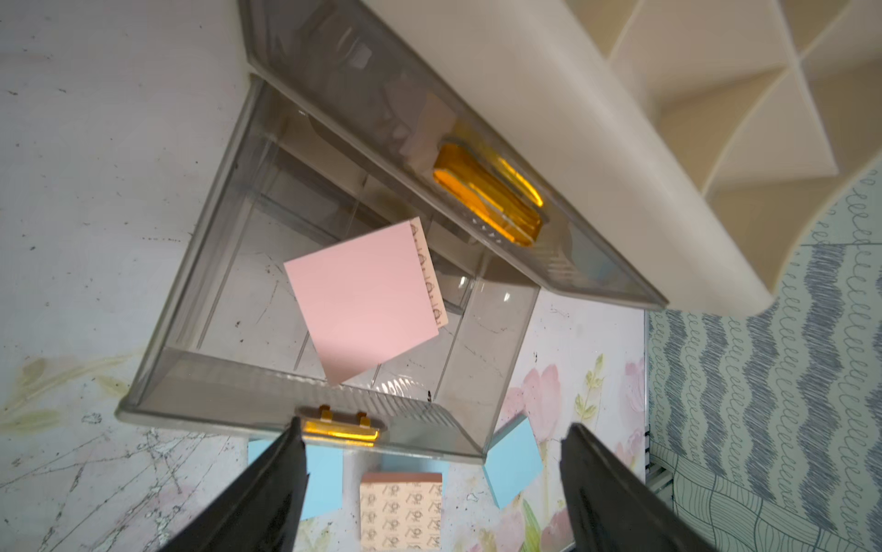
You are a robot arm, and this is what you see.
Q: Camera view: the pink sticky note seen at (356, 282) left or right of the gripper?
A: left
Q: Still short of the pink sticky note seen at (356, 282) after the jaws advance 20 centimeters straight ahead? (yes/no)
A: no
